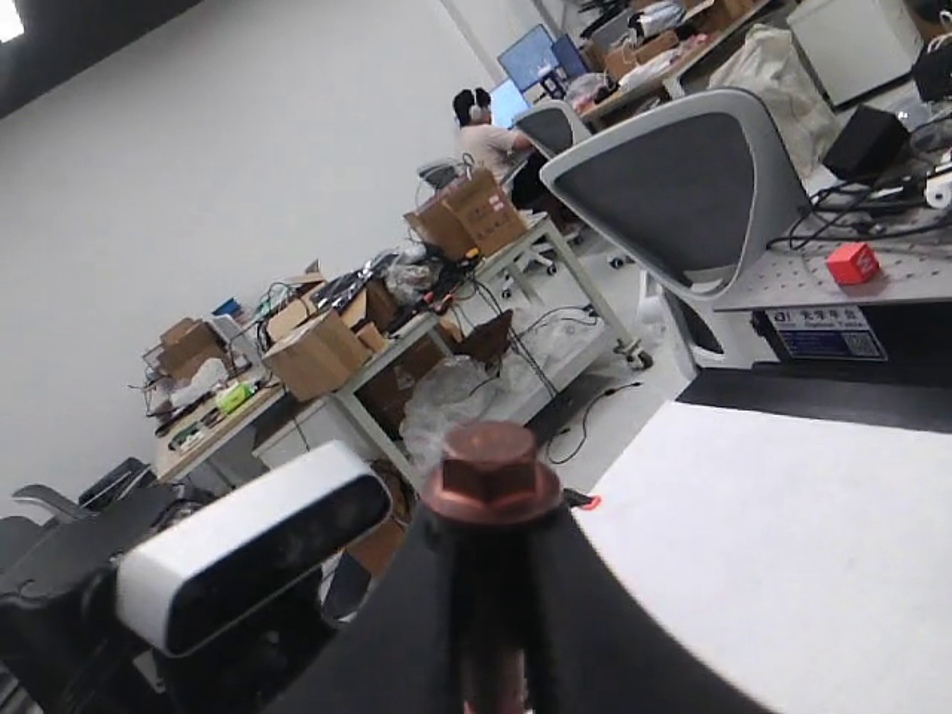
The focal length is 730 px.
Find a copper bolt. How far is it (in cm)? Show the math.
Location: (491, 482)
Edges: (491, 423), (491, 524)
Size in pixels = 524 - 423 = 101 px
Physical size: about 1.4 cm
Distance = focal length * physical size / size in pixels = 730 * 1.4 / 101 = 10.1 cm
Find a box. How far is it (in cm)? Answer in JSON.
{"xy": [322, 353], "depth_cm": 203.3}
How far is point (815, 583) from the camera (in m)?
0.536
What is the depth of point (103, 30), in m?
3.090
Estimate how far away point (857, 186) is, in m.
0.817
